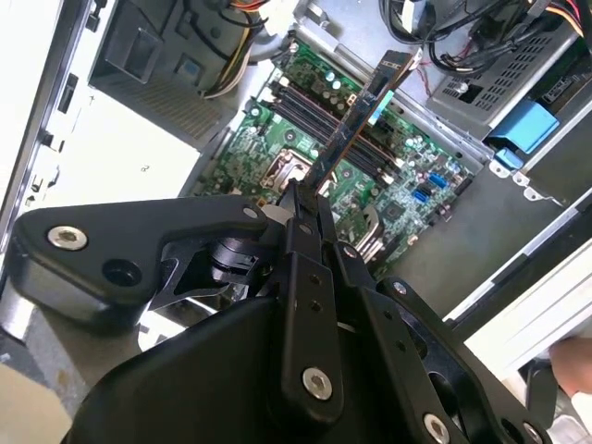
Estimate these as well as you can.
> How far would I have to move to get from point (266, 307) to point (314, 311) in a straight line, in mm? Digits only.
12
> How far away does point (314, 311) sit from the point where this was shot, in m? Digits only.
0.080
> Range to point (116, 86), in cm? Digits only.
25.5
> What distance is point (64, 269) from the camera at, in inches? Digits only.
2.4
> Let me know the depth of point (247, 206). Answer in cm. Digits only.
11.7
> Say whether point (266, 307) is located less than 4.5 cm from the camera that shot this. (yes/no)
No.
